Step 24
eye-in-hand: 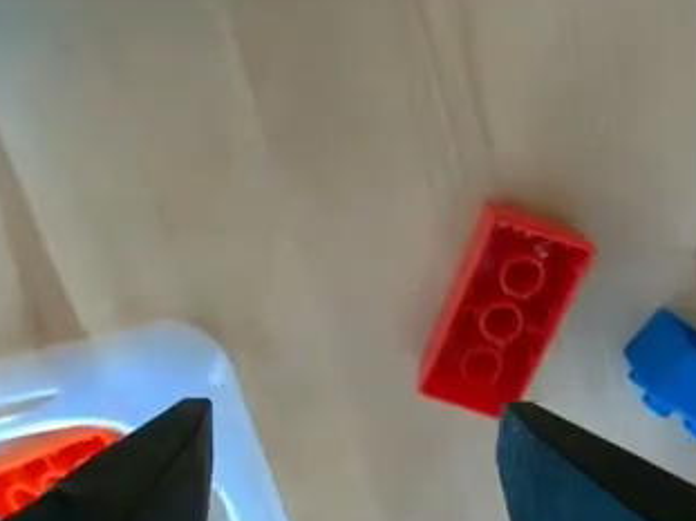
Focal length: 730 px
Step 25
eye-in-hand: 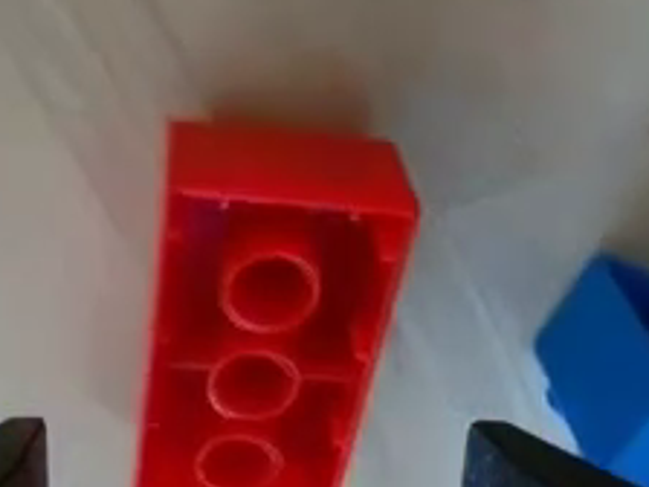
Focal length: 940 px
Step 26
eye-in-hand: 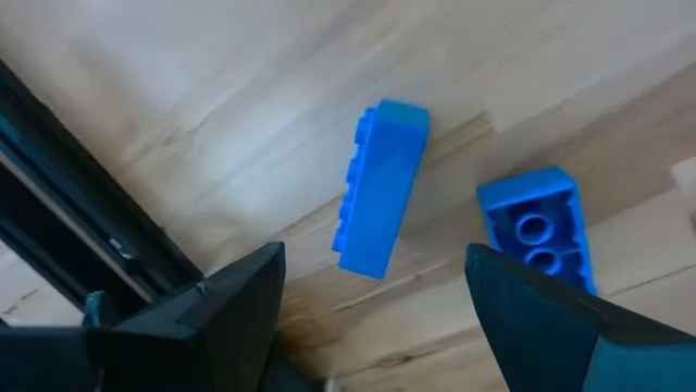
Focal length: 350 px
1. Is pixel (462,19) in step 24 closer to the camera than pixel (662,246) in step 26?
no
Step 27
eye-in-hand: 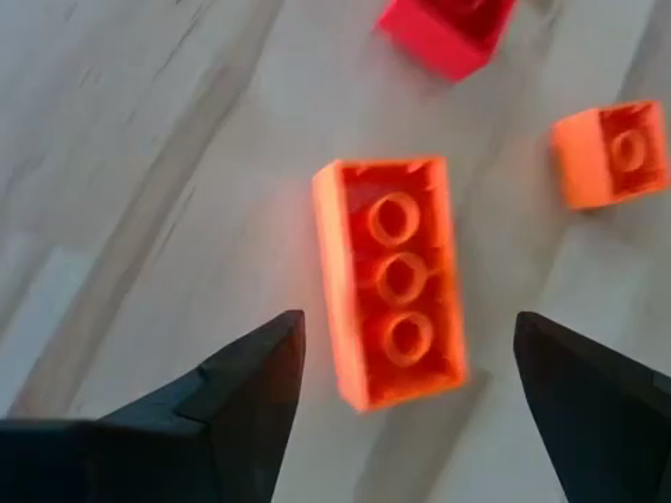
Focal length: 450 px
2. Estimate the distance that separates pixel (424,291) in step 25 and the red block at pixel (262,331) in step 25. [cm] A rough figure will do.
3 cm
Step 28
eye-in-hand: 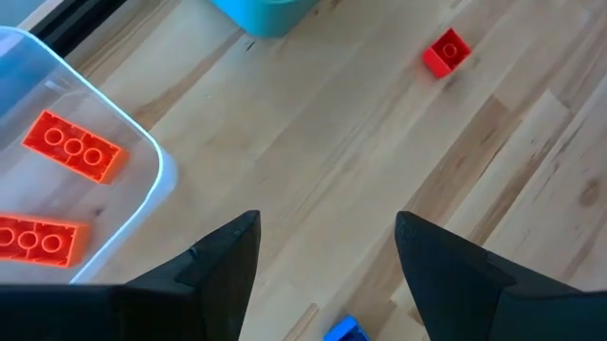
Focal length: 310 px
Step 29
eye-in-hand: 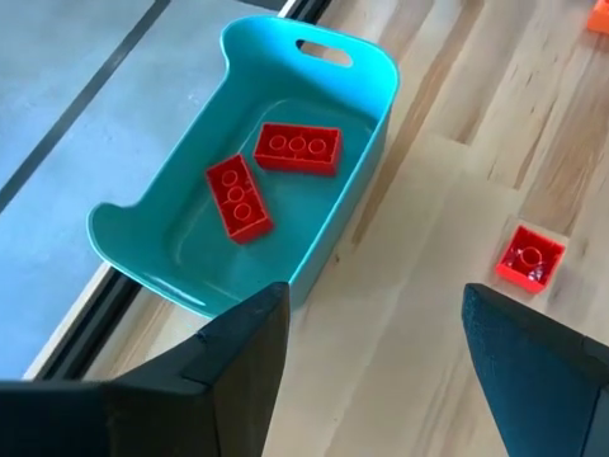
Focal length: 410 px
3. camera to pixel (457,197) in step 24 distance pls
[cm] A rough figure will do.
23 cm
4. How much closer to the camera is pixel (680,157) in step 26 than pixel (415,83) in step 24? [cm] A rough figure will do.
10 cm
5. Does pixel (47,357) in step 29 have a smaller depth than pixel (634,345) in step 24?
no
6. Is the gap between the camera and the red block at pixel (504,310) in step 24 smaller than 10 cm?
no
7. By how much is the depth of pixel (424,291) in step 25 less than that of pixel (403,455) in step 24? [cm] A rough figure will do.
12 cm
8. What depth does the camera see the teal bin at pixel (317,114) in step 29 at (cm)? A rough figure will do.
35 cm
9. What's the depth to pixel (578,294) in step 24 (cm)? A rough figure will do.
24 cm
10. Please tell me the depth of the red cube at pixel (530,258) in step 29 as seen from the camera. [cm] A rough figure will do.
25 cm
